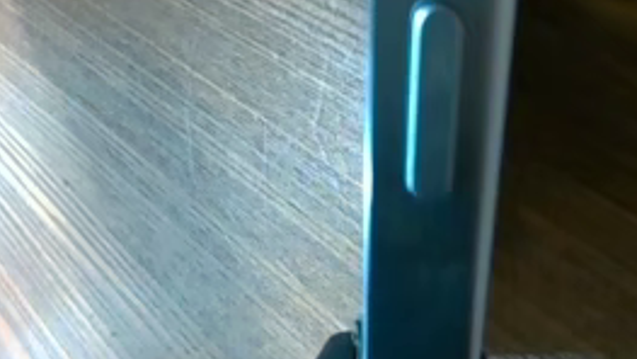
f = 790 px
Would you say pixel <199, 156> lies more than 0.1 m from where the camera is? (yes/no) yes
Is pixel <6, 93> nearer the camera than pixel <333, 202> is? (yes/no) no
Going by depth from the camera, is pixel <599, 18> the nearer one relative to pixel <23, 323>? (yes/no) yes
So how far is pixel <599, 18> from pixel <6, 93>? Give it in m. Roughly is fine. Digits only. 0.22
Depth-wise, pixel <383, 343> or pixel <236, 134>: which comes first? pixel <383, 343>
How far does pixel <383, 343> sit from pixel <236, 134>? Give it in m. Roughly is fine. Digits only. 0.10
